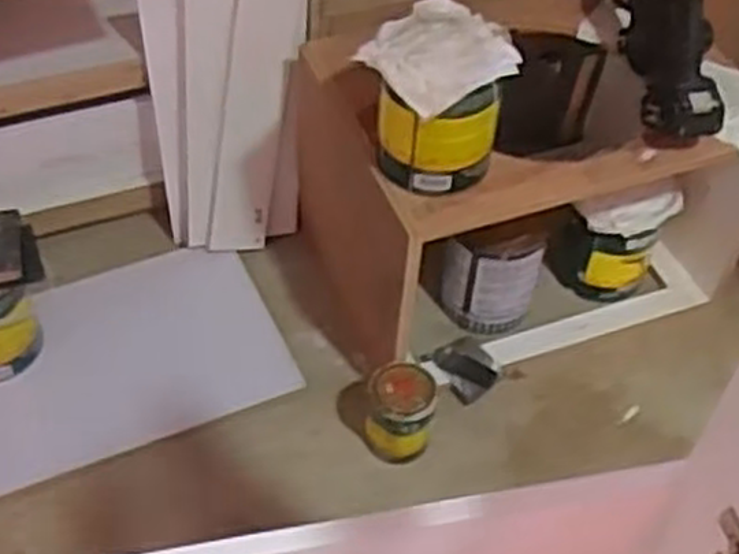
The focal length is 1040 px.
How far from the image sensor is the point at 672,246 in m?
1.930

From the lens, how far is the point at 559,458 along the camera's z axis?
1698 millimetres

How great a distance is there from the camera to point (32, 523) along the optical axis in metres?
1.596

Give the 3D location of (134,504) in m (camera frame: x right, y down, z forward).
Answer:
(-0.368, 0.356, 1.606)

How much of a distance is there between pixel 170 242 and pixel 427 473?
27.37 inches

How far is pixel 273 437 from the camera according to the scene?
162.6 cm

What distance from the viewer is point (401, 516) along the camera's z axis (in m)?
0.802

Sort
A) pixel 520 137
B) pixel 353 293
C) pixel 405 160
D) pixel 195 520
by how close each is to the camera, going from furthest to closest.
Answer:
pixel 520 137 > pixel 353 293 > pixel 195 520 > pixel 405 160

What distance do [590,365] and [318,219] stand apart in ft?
1.768

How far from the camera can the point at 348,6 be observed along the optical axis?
1824 mm

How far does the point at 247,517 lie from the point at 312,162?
0.628 meters

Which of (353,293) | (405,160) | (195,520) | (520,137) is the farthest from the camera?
(520,137)

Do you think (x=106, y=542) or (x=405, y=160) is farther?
(x=106, y=542)

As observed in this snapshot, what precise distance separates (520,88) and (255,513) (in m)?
0.988

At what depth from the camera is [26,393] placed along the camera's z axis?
69.36 inches

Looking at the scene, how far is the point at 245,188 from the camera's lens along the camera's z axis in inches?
73.87

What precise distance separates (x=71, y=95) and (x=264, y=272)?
47.1cm

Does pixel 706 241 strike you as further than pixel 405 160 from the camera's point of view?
Yes

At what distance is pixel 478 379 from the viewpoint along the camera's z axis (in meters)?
1.815

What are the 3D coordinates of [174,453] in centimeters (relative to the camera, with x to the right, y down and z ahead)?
(-30.3, 27.5, 159.9)

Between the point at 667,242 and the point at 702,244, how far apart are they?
6.9 cm

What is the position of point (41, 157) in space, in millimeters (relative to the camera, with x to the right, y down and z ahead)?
(-596, -217, 1869)

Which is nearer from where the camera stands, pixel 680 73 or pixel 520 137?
pixel 680 73
